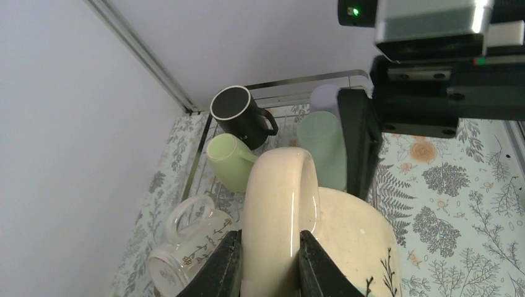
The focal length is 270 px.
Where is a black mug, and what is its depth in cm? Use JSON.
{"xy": [238, 115], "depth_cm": 47.7}
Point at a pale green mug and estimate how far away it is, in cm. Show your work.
Location: (228, 162)
Opposite edges: (216, 176), (246, 146)
Size in pixels = sqrt((246 - 216)^2 + (176 - 146)^2) = 42 px
True size ≈ 7.4 cm
Distance from the camera = focal length * true size / size in pixels = 270 * 7.4 / 42 = 47.6 cm
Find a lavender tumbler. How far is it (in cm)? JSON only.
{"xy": [323, 98], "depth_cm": 43.1}
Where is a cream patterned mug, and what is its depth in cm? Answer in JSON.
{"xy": [347, 248], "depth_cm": 11.5}
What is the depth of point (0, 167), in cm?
39.0
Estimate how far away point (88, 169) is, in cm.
51.4
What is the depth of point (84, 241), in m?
0.499
